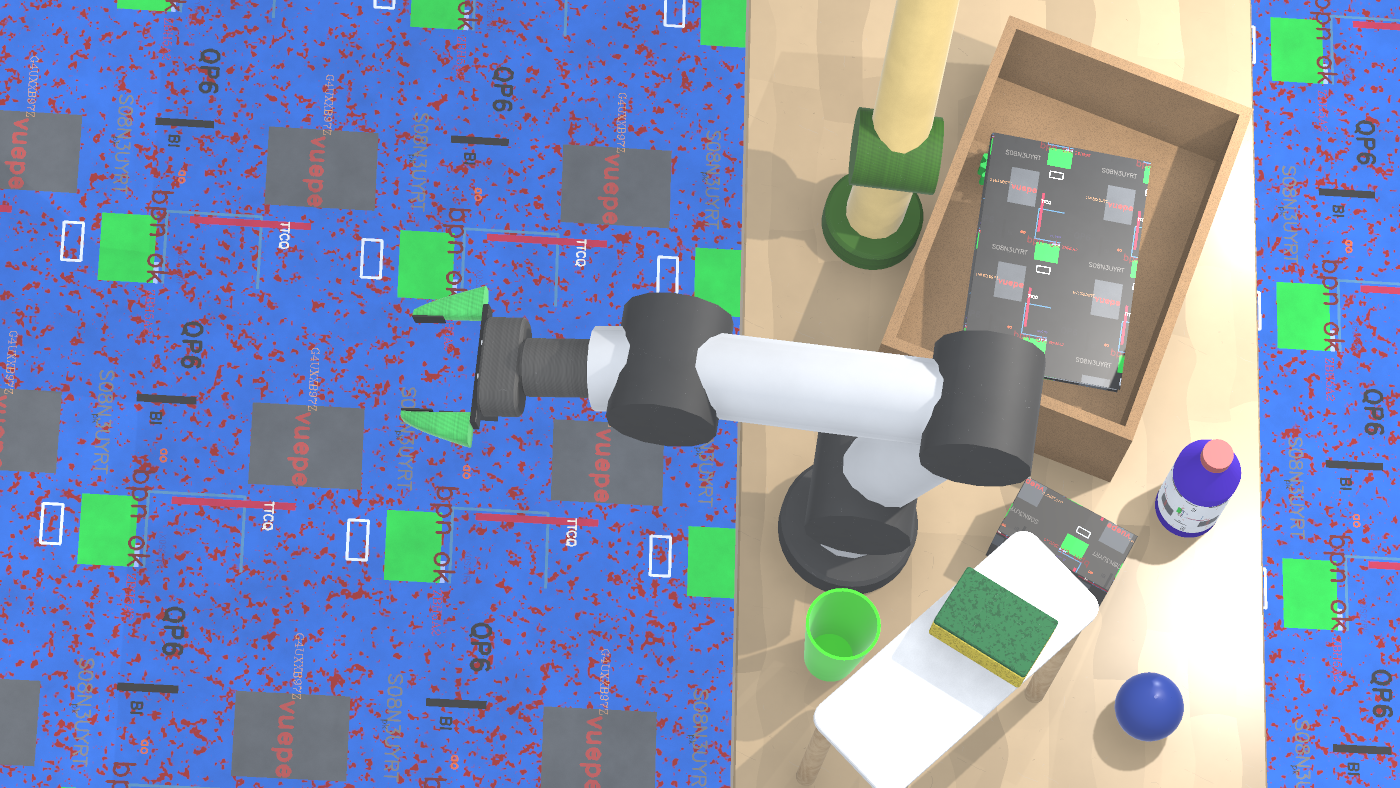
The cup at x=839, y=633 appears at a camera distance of 467 cm.
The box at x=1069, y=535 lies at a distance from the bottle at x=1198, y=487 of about 13 cm.
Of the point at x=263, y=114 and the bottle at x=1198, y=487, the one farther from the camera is the point at x=263, y=114.
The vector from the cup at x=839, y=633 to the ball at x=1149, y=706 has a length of 31 cm.
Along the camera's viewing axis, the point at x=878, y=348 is 479 cm out.
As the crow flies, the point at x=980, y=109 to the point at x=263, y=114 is 119 cm.
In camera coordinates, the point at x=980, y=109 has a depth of 476 cm.
